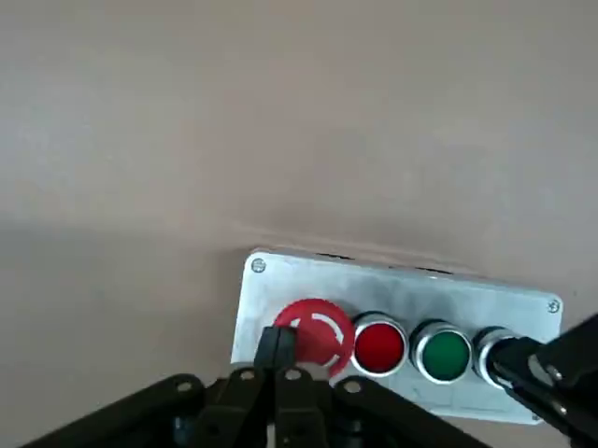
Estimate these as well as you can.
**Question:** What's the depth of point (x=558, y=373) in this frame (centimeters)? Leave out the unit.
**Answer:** 11.9

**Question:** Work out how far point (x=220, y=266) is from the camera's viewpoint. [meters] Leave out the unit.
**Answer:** 0.236

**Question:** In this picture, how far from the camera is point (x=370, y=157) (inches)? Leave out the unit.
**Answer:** 9.5

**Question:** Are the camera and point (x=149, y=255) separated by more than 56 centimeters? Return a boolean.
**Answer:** False

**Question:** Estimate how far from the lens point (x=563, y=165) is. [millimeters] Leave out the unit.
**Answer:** 254

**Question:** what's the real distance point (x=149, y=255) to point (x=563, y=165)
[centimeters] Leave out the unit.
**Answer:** 29.1

